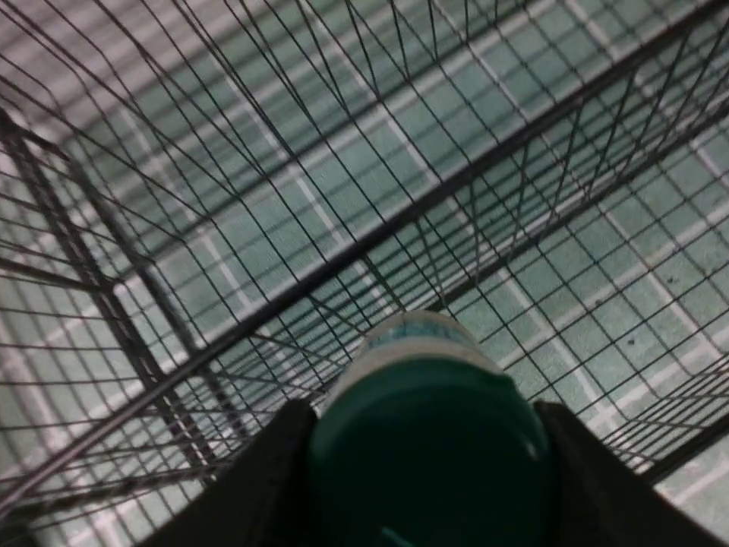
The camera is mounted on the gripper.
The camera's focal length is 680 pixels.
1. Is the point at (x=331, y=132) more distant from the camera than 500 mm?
No
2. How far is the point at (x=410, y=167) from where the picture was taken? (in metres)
0.294 m, roughly.
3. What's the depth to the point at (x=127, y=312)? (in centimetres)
Somewhere near 30.0 cm.
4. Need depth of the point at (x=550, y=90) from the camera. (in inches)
11.3 in, roughly.
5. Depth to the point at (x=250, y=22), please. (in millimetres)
The depth is 315 mm.
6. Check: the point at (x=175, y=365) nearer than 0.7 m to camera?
Yes
